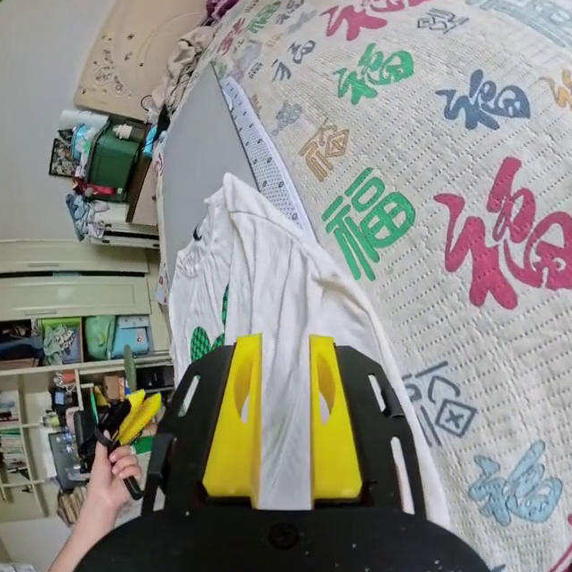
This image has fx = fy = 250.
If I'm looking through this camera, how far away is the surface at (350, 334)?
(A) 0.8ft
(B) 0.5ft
(A)

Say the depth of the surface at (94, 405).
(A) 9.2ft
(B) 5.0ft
(B)

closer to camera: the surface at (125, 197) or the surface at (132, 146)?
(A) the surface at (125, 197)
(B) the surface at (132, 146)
(B)

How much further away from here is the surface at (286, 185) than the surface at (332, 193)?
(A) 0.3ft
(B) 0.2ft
(B)

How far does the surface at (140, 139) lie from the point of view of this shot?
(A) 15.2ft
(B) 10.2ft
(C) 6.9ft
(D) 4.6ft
(D)

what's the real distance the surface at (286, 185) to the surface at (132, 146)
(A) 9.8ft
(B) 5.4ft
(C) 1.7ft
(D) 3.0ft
(B)

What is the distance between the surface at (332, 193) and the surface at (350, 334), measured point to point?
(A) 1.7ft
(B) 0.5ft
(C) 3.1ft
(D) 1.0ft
(B)

